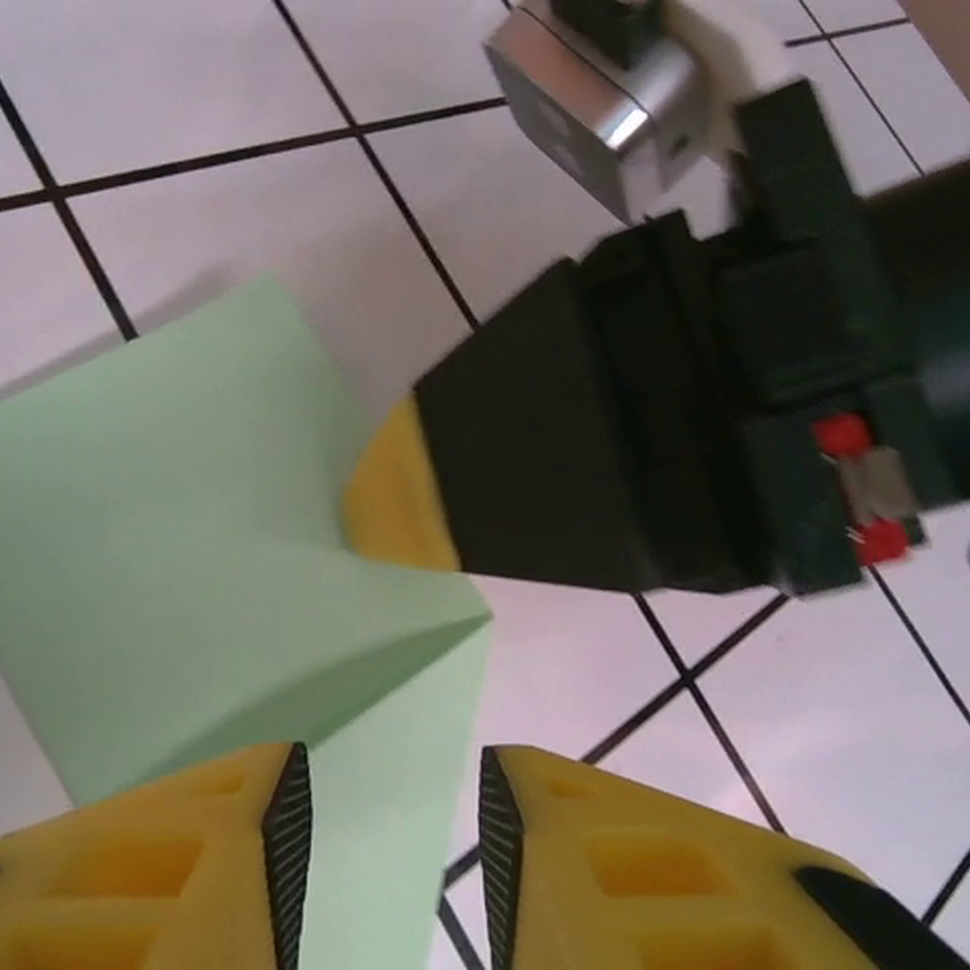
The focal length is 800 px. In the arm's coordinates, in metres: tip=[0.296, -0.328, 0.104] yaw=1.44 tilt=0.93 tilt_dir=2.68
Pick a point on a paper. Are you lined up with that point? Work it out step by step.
Paper: at (148, 548)
Going straight down, the gripper lands at: (216, 799)
Error right in the image ≈ -0.021 m
Error up in the image ≈ 0.056 m
Image right, in the arm's axes = (cos(yaw), sin(yaw)) = (cos(1.44), sin(1.44)) = (0.130, 0.991)
Image up, in the arm's axes = (-sin(yaw), cos(yaw)) = (-0.991, 0.130)
Move = error right · image right + error up · image up = -0.021 · (0.130, 0.991) + 0.056 · (-0.991, 0.130) = (-0.058, -0.014) m
Goal = tip + move = (0.296, -0.328) + (-0.058, -0.014) = (0.238, -0.342) m
Distance to move = √((-0.058)² + (-0.014)²) = 0.060 m
Lined up (within 0.02 m)? 0.060 ≥ 0.02, so no
